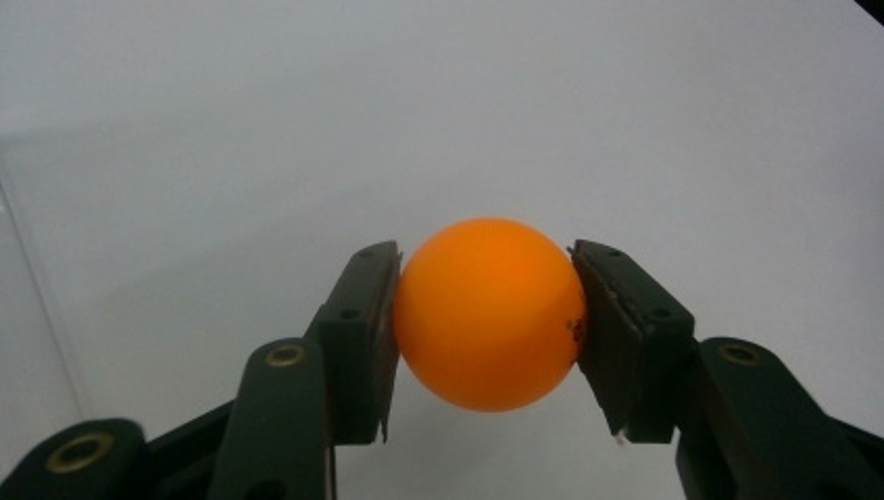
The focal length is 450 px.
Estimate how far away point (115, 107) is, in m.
0.176
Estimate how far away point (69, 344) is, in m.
0.140
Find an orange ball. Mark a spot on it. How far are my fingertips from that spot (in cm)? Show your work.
Where the fingertips would meet: at (480, 280), depth ≈ 11.4 cm
Orange ball: at (488, 303), depth ≈ 7.9 cm
Ahead = object depth − fingertip depth = 7.9 − 11.4 = -3.5 cm
Right of the fingertips ≈ -0.2 cm
Down from the fingertips ≈ 0.2 cm
Straight-line distance = √(ahead² + right² + down²) = √((-3.5)² + (-0.2)² + 0.2²) = 3.5 cm
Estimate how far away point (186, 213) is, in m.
0.166
